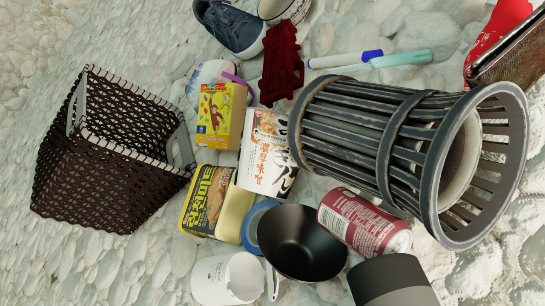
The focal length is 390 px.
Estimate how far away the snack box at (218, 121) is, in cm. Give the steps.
Opposite edges: (221, 83), (221, 149)
Physical size ~ 13.1 cm
Apparent size = 149 - 83 = 66 px
Distance = focal length * physical size / apparent size = 390 * 13.1 / 66 = 77.4 cm
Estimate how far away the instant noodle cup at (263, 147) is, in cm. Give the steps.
Opposite edges: (267, 109), (267, 196)
Physical size ~ 13.9 cm
Apparent size = 196 - 109 = 87 px
Distance = focal length * physical size / apparent size = 390 * 13.9 / 87 = 62.3 cm
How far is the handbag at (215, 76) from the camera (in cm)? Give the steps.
Opposite edges: (184, 91), (253, 92)
Physical size ~ 14.8 cm
Apparent size = sqrt((253 - 184)**2 + (92 - 91)**2) = 69 px
Distance = focal length * physical size / apparent size = 390 * 14.8 / 69 = 83.7 cm
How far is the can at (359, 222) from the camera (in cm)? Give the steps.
Opposite edges: (320, 203), (408, 253)
Physical size ~ 12.6 cm
Apparent size = sqrt((408 - 320)**2 + (253 - 203)**2) = 101 px
Distance = focal length * physical size / apparent size = 390 * 12.6 / 101 = 48.7 cm
